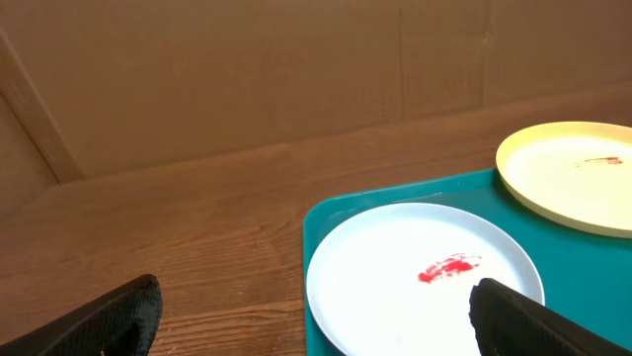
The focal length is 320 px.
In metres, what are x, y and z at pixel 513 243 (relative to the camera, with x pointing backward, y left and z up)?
(-0.277, -0.171, -0.056)

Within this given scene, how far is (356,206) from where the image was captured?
15.41 inches

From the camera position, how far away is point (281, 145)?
61.2cm

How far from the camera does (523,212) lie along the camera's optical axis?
1.104ft

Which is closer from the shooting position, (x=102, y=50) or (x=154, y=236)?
(x=154, y=236)

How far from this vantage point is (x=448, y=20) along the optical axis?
1.751 feet

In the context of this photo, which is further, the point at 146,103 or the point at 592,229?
the point at 146,103

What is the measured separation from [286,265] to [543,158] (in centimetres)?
32.9

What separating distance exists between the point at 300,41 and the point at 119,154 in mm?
422

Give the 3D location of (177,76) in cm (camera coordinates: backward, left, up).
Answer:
(-56.9, 24.9, 18.3)

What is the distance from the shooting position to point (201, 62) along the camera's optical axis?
1.830ft

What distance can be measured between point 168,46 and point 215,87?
99 millimetres

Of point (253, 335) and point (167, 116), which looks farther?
point (167, 116)

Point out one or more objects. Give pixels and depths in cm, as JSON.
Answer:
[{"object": "tray", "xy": [326, 214], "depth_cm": 38.5}]

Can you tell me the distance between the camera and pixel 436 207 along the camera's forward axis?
33.4 cm

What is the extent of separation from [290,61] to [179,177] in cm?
28.6

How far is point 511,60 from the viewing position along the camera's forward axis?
1.859 feet

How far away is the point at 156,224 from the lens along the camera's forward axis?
0.45 m
